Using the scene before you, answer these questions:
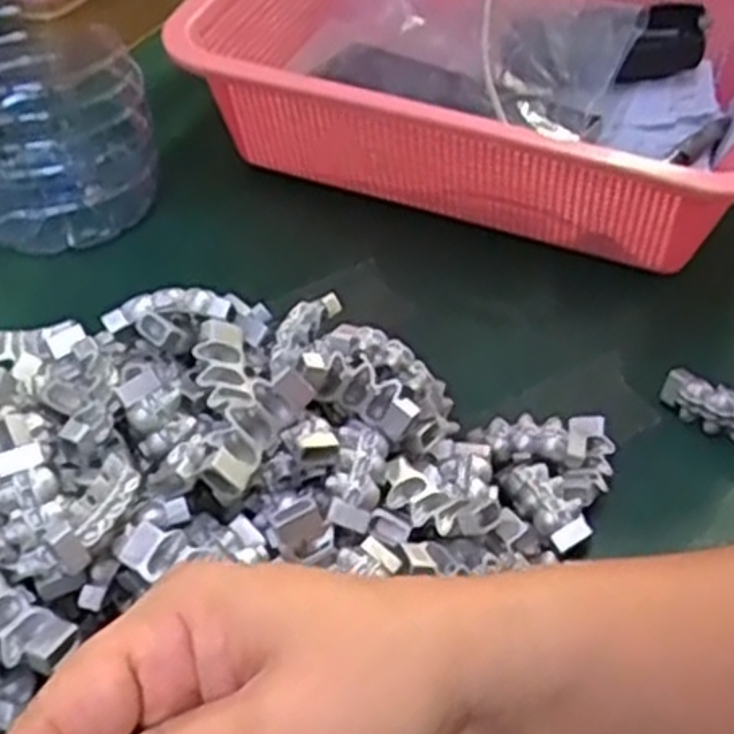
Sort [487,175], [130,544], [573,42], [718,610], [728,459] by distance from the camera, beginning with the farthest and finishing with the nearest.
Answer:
1. [573,42]
2. [487,175]
3. [728,459]
4. [130,544]
5. [718,610]

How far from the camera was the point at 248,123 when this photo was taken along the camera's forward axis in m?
0.496

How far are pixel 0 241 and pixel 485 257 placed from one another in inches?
9.57

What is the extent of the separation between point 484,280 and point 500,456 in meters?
0.122

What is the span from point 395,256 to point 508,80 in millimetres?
113

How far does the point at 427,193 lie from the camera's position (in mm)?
489

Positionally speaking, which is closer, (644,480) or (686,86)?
(644,480)

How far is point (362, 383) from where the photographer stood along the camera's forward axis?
0.354 m

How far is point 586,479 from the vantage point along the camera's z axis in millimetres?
379

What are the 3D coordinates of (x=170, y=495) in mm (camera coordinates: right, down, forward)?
(-64, 42, 321)

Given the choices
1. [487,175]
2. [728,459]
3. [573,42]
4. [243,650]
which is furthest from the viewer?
[573,42]

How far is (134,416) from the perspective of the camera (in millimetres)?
331

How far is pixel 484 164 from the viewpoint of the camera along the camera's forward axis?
0.446m

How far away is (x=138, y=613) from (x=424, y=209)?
0.316 meters

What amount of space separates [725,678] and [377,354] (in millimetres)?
163

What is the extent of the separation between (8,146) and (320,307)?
0.614 ft

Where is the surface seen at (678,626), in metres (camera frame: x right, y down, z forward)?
(0.083, 0.069, 0.258)

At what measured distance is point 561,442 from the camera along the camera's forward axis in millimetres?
384

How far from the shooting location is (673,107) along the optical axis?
524 millimetres

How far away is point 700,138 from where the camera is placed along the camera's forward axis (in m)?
0.516

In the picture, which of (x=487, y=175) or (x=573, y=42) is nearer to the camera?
(x=487, y=175)

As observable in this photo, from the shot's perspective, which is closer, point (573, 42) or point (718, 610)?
point (718, 610)

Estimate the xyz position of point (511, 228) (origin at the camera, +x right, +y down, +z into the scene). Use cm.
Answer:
(7.2, -6.9, 48.3)
